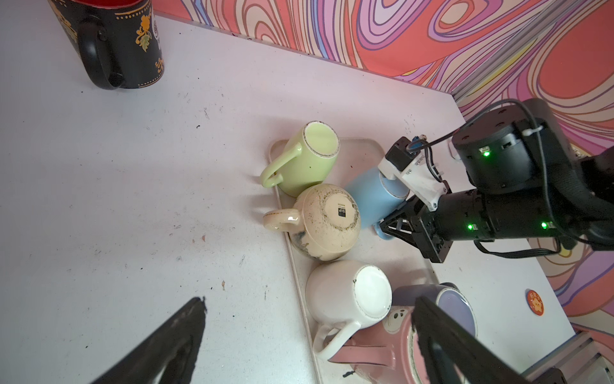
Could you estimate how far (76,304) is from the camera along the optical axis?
0.222 m

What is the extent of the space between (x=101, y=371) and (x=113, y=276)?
0.083m

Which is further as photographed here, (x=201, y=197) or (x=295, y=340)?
(x=201, y=197)

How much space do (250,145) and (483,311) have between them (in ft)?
1.777

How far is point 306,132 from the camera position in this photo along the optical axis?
0.288 meters

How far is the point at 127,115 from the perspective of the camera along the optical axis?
1.034ft

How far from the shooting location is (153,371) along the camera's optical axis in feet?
0.215

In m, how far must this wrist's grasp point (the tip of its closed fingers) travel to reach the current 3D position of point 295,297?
0.231

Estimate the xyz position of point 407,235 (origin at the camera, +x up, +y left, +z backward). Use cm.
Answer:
(-6.6, -14.8, -32.3)

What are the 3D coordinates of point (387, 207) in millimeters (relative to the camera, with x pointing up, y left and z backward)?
(-28, -121, -332)

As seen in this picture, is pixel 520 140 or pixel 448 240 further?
pixel 448 240

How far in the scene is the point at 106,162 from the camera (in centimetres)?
28.2

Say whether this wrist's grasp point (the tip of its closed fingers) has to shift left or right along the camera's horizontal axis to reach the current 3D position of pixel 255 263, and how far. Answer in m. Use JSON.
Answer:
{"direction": "left", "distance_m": 0.075}

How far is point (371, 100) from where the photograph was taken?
56.6 centimetres

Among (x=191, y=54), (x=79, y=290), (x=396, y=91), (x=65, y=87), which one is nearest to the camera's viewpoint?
(x=79, y=290)

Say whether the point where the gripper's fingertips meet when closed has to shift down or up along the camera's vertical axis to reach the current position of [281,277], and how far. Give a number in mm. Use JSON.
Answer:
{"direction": "down", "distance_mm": 69}

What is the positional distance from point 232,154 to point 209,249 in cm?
14.5

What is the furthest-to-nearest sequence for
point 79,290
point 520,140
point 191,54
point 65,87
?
point 191,54 → point 65,87 → point 79,290 → point 520,140

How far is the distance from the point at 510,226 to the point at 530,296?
456 mm

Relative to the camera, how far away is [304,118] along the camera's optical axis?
0.448m

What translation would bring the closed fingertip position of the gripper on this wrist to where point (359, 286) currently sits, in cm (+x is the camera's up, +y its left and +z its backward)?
(-4.9, -5.6, -14.0)

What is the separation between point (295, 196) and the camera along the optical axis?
0.355 meters

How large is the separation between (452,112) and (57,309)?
960 mm

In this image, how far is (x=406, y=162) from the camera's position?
0.277m

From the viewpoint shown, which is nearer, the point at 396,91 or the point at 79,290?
the point at 79,290

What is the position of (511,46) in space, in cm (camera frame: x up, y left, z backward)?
(40.4, -62.0, -65.5)

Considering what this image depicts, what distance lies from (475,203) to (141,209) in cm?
40.4
